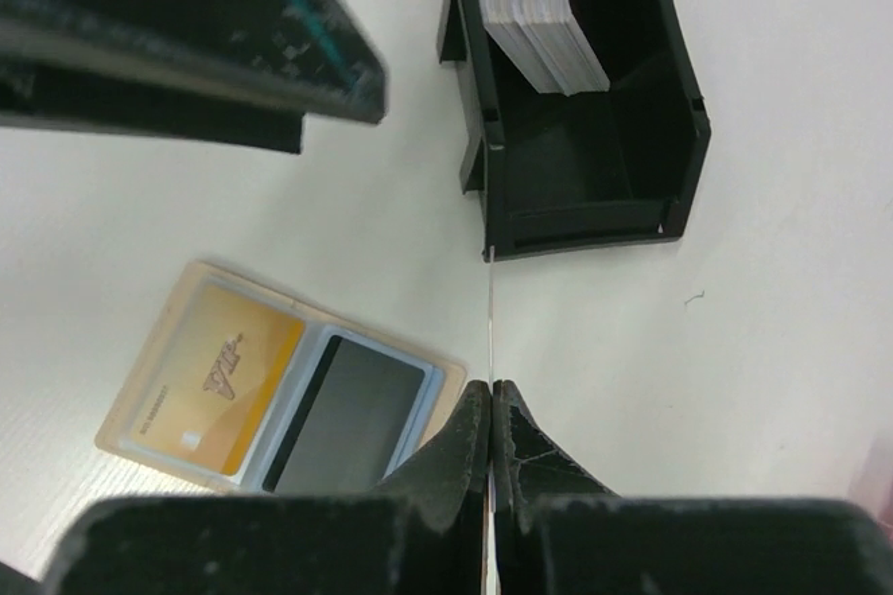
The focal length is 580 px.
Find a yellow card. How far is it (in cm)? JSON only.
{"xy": [224, 364], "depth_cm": 29.6}
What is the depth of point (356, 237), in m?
0.332
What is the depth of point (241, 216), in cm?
32.1
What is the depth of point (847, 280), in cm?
39.4
